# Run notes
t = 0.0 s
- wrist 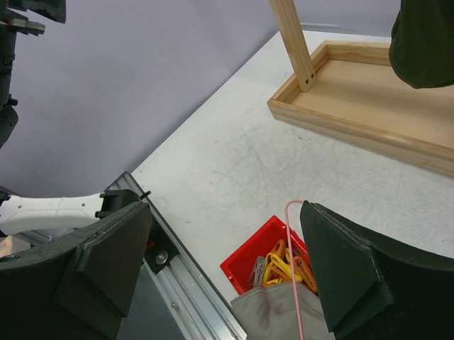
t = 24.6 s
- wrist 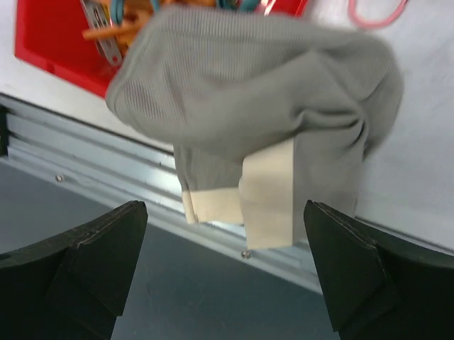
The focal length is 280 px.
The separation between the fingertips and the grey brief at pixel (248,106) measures 6.2 centimeters.
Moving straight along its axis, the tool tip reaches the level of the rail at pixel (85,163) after 12.8 centimeters.
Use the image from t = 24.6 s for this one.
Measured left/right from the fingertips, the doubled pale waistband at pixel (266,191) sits 3.1 centimeters to the right.
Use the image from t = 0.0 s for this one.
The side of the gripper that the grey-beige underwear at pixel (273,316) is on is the right.
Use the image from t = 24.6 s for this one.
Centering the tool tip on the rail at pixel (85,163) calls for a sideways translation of 15.8 centimeters to the left.
